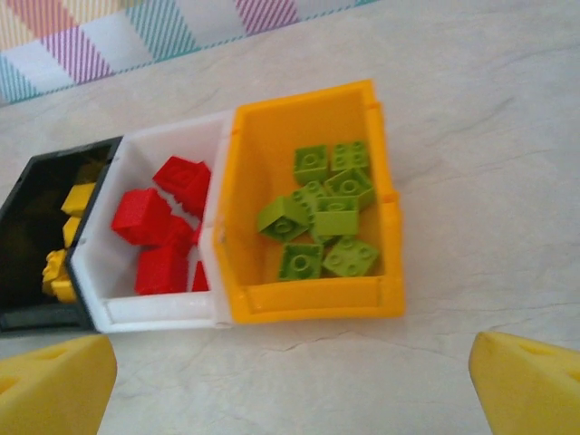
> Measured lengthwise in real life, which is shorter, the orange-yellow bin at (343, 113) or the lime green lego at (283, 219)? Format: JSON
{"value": "lime green lego"}
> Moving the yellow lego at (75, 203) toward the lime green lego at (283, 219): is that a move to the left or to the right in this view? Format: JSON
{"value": "right"}
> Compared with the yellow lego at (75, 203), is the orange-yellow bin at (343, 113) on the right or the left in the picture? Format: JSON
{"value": "right"}
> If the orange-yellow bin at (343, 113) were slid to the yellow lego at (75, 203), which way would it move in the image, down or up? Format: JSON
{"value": "down"}
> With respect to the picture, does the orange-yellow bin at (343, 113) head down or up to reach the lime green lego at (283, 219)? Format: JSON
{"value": "down"}
